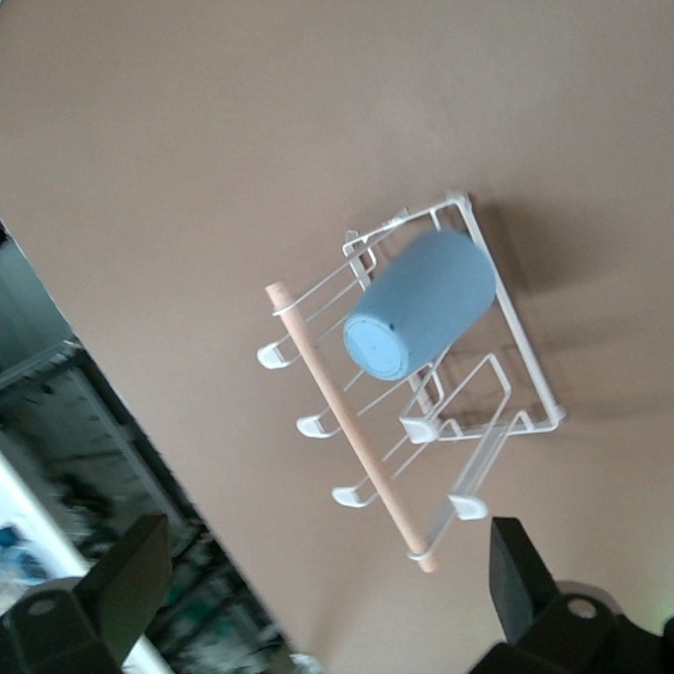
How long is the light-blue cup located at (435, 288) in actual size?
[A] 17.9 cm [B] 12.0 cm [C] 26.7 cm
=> B
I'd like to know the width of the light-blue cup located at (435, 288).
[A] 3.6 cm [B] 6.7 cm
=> B
